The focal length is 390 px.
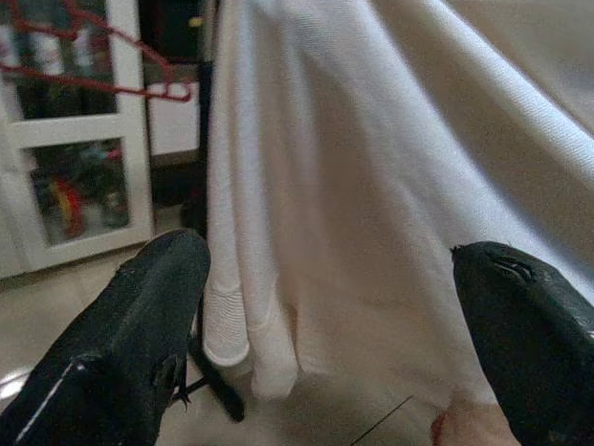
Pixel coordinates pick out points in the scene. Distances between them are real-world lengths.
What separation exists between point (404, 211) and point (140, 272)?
11.3 centimetres

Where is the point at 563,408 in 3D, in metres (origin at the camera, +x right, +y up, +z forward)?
(0.044, -0.031, 0.064)

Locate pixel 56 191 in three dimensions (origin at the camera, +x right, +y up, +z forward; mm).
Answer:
(-636, 82, 1027)

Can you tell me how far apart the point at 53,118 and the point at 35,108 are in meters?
0.037

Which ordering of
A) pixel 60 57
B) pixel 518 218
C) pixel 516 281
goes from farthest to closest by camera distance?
pixel 60 57
pixel 518 218
pixel 516 281

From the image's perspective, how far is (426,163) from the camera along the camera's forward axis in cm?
15.2

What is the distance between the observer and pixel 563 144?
12.9 cm

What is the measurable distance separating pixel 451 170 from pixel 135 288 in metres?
0.122

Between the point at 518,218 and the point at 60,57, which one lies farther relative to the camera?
the point at 60,57

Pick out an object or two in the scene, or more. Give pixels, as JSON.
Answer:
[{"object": "fabric", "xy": [371, 188]}]

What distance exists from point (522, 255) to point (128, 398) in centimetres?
8.1

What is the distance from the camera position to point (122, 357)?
0.204 ft

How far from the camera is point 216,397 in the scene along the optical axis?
904 mm

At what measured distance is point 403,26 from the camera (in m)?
0.154

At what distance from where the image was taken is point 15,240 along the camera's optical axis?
972 mm

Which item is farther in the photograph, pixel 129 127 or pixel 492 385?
pixel 129 127

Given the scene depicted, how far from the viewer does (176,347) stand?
0.248 feet

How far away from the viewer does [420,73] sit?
6.05 inches
